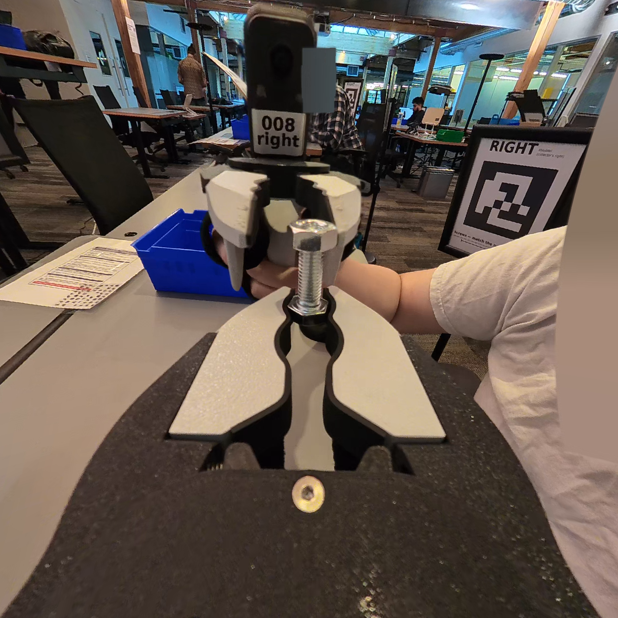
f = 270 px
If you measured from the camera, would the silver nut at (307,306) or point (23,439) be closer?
The silver nut at (307,306)
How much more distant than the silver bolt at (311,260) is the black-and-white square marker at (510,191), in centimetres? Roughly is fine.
50 cm
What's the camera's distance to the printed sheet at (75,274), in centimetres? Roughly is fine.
56 cm
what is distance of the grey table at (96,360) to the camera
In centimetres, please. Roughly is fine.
39 cm
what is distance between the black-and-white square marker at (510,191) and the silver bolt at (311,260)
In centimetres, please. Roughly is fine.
72 cm
